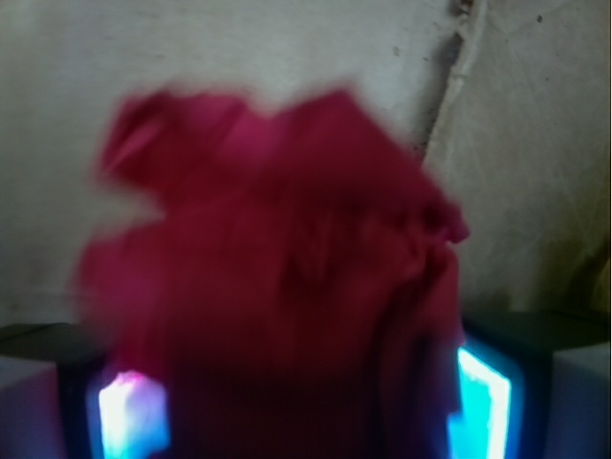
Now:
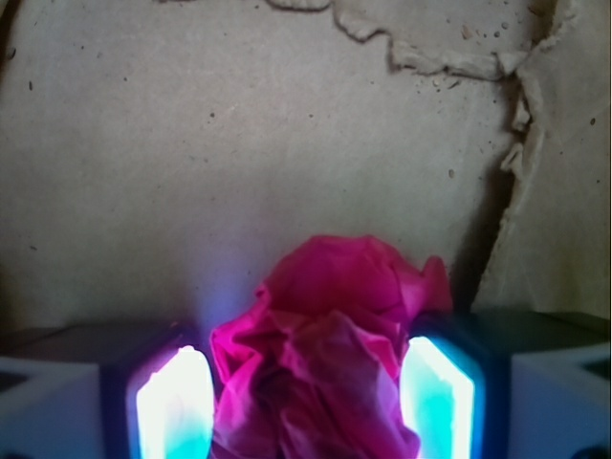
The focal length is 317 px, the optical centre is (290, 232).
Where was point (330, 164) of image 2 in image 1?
[276, 32]
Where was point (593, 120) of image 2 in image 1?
[540, 18]
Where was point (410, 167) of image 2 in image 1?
[356, 41]
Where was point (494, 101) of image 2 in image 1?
out of view
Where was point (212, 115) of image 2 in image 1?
moved
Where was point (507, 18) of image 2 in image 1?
out of view
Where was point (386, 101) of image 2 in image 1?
out of view
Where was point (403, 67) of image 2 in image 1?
out of view
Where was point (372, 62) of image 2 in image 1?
out of view
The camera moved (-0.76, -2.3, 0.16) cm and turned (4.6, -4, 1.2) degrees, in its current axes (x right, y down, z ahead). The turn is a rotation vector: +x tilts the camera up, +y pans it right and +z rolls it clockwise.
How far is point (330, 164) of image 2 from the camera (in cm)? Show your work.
Same point in image 1: (276, 32)
Lens distortion: too large to triangulate
Estimated depth: about 6.8 cm
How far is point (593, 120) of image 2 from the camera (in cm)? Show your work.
Same point in image 1: (540, 18)
Lens distortion: too large to triangulate
Estimated depth: about 6.8 cm
